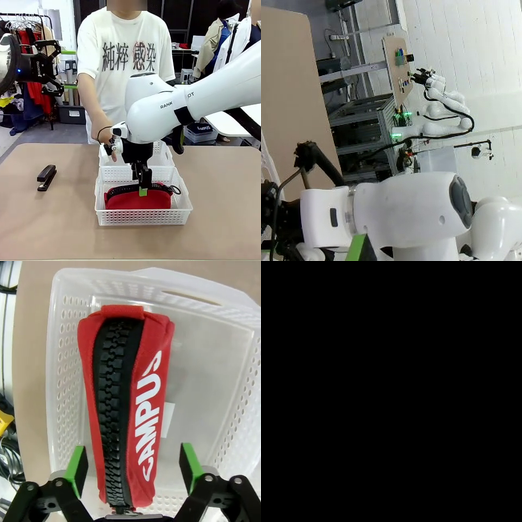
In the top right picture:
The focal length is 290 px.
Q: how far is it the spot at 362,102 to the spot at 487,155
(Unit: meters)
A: Around 1.940 meters, point to point.
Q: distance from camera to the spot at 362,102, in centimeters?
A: Close to 293.6 centimeters.
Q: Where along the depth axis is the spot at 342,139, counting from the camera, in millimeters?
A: Somewhere near 2752 millimeters.
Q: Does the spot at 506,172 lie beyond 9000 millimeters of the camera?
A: No
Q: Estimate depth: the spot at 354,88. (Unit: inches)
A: The camera is 144.0 inches from the spot at 354,88.
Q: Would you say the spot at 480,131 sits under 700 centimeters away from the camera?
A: Yes
